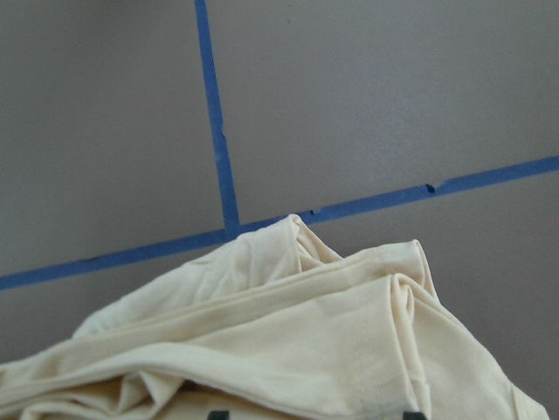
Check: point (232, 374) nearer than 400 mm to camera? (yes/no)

Yes

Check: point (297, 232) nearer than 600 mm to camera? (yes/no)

Yes

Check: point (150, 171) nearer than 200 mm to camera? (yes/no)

No

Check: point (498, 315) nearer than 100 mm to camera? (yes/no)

No

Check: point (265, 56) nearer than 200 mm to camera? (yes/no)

No

